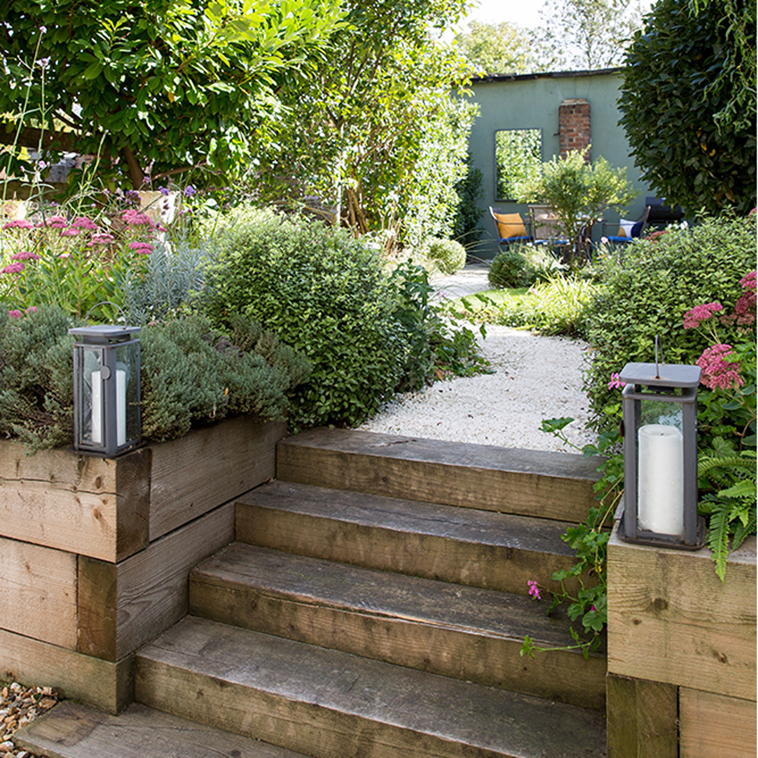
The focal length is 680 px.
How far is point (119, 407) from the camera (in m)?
1.81
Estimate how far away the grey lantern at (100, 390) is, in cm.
180.8
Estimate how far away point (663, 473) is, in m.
1.33
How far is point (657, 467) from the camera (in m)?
1.33
